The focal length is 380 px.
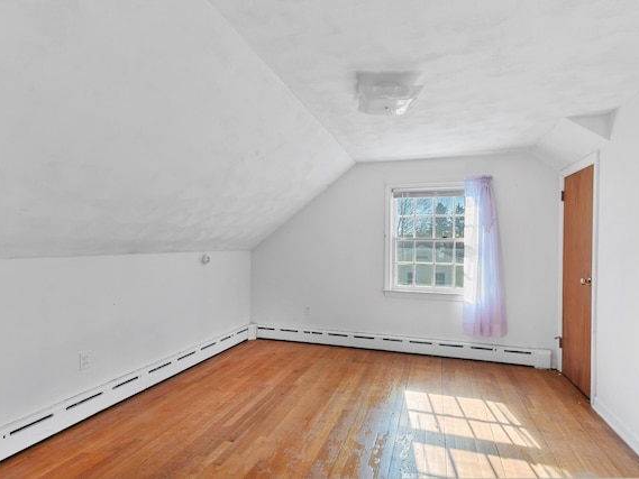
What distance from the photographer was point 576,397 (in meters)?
3.01

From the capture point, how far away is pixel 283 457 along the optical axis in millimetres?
2258

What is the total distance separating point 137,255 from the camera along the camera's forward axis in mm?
3199

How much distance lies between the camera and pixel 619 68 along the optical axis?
205 cm

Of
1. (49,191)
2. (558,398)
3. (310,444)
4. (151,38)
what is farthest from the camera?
(558,398)

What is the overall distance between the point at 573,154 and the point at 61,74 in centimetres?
358

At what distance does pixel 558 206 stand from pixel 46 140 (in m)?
4.05

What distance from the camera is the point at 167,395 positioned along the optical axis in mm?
3127

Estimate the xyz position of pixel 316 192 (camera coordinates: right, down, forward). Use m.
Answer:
(-0.04, -0.55, 4.42)

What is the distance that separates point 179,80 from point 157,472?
2.11 metres

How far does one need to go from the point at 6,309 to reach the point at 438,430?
2.82m

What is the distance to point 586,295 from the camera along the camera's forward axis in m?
3.01

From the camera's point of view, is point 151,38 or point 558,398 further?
point 558,398

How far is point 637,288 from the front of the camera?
2299 millimetres

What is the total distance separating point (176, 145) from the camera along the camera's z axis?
224 centimetres

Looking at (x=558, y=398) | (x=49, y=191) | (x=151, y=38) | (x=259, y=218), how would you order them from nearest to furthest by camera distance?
(x=151, y=38) < (x=49, y=191) < (x=558, y=398) < (x=259, y=218)

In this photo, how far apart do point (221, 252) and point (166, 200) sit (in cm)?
170

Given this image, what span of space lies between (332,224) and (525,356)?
96.9 inches

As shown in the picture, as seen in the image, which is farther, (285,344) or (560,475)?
(285,344)

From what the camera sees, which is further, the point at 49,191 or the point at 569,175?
the point at 569,175

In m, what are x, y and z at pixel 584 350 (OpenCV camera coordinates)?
(2.19, 0.92, 3.06)

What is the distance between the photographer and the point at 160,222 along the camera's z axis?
114 inches

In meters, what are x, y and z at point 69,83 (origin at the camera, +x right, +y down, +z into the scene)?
(-1.02, -0.63, 1.56)
